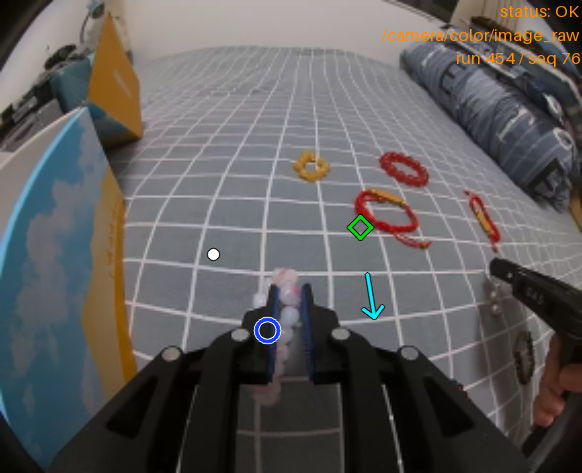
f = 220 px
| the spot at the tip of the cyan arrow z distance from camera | 143 mm |
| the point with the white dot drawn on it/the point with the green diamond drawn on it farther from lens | The point with the green diamond drawn on it |
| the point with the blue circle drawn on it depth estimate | 80 mm |
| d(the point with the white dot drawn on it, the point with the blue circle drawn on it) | 99 mm |
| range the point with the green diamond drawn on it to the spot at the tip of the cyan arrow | 81 mm |
